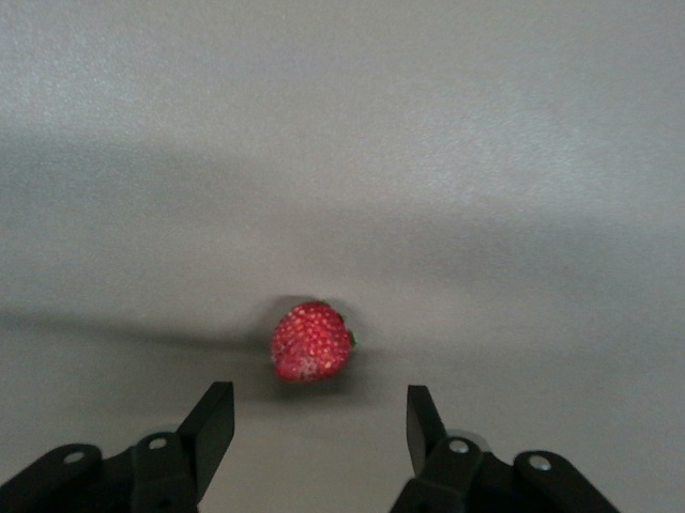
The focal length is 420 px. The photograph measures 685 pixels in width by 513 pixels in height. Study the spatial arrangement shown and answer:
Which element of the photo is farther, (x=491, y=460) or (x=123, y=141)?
(x=123, y=141)

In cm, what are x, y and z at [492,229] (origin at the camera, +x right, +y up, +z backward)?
(6.1, 1.3, -17.3)

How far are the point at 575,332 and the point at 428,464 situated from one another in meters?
0.12

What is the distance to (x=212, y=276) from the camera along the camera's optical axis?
0.539 feet

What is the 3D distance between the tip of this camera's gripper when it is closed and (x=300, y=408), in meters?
0.02

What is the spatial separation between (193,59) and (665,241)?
0.686 ft

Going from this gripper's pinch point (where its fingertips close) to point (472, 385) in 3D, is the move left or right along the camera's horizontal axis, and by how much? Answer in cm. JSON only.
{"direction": "right", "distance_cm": 6.8}

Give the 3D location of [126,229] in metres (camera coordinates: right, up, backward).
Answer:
(-0.083, 0.012, -0.157)

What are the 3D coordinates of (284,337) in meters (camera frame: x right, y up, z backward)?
(-0.024, -0.030, -0.161)

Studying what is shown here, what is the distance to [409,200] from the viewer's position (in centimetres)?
16.6

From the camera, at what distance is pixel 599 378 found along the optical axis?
7.65 inches

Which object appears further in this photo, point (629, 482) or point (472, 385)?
point (629, 482)

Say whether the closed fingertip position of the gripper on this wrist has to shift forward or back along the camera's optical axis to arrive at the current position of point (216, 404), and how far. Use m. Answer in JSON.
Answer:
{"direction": "back", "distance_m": 0.027}

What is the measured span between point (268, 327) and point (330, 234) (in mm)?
46

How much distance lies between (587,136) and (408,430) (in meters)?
0.14

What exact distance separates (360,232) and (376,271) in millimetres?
18

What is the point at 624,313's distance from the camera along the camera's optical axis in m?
0.19

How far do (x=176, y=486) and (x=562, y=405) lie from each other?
0.18 m

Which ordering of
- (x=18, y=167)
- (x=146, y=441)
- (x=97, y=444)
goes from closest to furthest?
(x=146, y=441) < (x=18, y=167) < (x=97, y=444)

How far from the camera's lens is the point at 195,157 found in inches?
6.06

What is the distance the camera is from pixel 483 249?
0.572 ft

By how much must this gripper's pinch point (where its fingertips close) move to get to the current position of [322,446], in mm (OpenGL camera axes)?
(0, -21, -22)

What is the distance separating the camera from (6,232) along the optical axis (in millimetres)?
152

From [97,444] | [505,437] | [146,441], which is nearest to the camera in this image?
[146,441]

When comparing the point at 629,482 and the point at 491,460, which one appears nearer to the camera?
the point at 491,460

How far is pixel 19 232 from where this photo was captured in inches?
6.00

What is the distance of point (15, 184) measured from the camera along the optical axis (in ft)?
0.49
